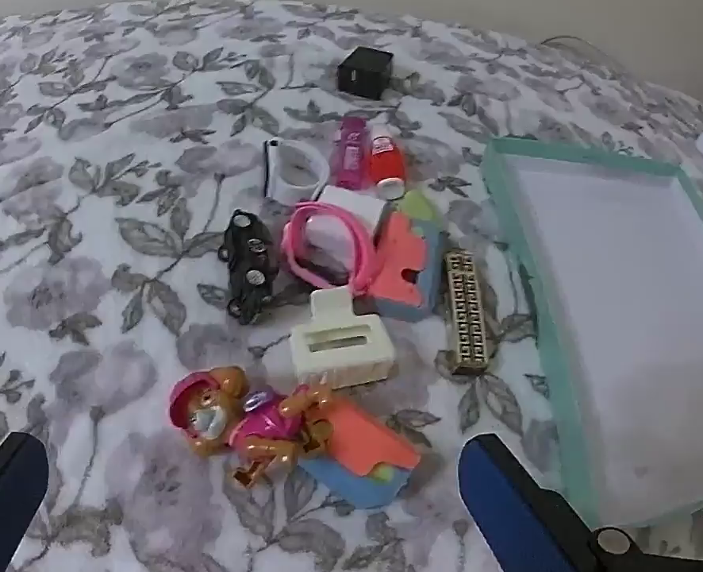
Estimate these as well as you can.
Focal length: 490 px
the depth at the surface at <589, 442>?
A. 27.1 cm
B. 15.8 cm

A

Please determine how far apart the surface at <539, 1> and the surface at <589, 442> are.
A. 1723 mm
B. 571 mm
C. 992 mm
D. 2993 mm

B

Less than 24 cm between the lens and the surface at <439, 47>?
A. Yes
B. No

B

